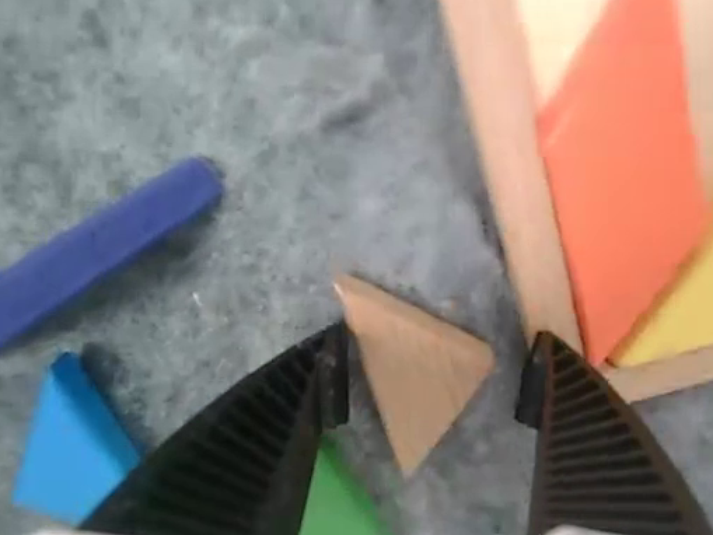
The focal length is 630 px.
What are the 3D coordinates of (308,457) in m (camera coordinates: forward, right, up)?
(0.107, -0.008, -0.031)

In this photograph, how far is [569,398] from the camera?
0.102 m

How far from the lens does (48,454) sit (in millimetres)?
125

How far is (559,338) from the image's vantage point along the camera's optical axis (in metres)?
0.119

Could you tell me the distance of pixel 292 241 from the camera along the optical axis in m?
0.120

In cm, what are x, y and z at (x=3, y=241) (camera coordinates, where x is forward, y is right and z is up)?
(11.8, -6.4, 0.5)

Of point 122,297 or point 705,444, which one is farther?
point 705,444

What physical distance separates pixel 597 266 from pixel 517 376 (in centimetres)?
3.1

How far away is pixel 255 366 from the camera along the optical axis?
130mm

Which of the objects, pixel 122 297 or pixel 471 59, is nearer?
pixel 471 59

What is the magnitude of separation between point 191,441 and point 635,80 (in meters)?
0.090

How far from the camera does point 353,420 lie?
0.137 m

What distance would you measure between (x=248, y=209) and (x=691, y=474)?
0.390 feet

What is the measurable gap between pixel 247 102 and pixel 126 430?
0.239ft

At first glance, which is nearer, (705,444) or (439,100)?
(439,100)

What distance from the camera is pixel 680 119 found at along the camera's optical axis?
0.108 m

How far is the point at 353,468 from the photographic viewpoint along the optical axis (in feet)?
0.467

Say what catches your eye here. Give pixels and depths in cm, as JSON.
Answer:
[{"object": "tan triangle", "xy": [419, 370], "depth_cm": 12.1}, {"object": "dark blue parallelogram", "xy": [74, 259], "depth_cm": 9.8}, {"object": "orange triangle", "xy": [621, 212], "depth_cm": 11.3}, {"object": "grey carpet", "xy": [146, 37], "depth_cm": 10.4}, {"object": "square wooden tray", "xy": [490, 119], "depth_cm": 10.5}, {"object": "light blue triangle", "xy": [59, 450], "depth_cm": 12.5}]
